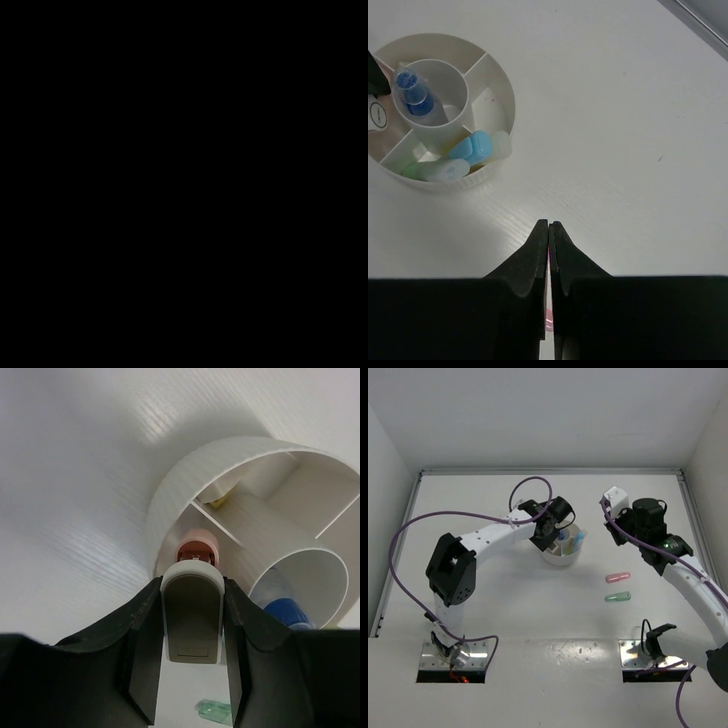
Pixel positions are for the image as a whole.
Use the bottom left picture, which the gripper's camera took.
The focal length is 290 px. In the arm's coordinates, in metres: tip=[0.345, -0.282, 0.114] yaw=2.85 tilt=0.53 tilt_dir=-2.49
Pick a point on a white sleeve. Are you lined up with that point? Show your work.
White sleeve: pixel (192, 615)
Going straight down, the gripper lands at: (194, 584)
Gap right in the image ≈ -0.006 m
Gap up in the image ≈ -0.003 m
Image right, in the arm's axes = (cos(yaw), sin(yaw)) = (cos(2.85), sin(2.85)) = (-0.958, 0.287)
Image up, in the arm's axes = (-sin(yaw), cos(yaw)) = (-0.287, -0.958)
Move = gap right × image right + gap up × image up = -0.006 × (-0.958, 0.287) + (-0.003) × (-0.287, -0.958) = (0.007, 0.001) m
Goal = tip + move = (0.345, -0.282) + (0.007, 0.001) = (0.352, -0.281) m
Distance to move = √(0.007² + 0.001²) = 0.007 m
Lined up (within 0.02 m)? 0.007 < 0.02, so yes
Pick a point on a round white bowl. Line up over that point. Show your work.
Round white bowl: pixel (190, 473)
Going straight down, the gripper lands at: (194, 584)
Gap right in the image ≈ 0.010 m
Gap up in the image ≈ 0.049 m
Image right, in the arm's axes = (cos(yaw), sin(yaw)) = (cos(2.85), sin(2.85)) = (-0.958, 0.287)
Image up, in the arm's axes = (-sin(yaw), cos(yaw)) = (-0.287, -0.958)
Move = gap right × image right + gap up × image up = 0.010 × (-0.958, 0.287) + 0.049 × (-0.287, -0.958) = (-0.024, -0.044) m
Goal = tip + move = (0.345, -0.282) + (-0.024, -0.044) = (0.321, -0.326) m
Distance to move = √((-0.024)² + (-0.044)²) = 0.050 m
Lined up before moving (within 0.02 m)? 0.050 ≥ 0.02, so no
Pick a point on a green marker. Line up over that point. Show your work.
Green marker: pixel (216, 710)
Going straight down, the gripper lands at: (194, 584)
Gap right in the image ≈ 0.052 m
Gap up in the image ≈ -0.257 m
Image right, in the arm's axes = (cos(yaw), sin(yaw)) = (cos(2.85), sin(2.85)) = (-0.958, 0.287)
Image up, in the arm's axes = (-sin(yaw), cos(yaw)) = (-0.287, -0.958)
Move = gap right × image right + gap up × image up = 0.052 × (-0.958, 0.287) + (-0.257) × (-0.287, -0.958) = (0.024, 0.261) m
Goal = tip + move = (0.345, -0.282) + (0.024, 0.261) = (0.369, -0.021) m
Distance to move = √(0.024² + 0.261²) = 0.262 m
Lined up before moving (within 0.02 m)? 0.262 ≥ 0.02, so no
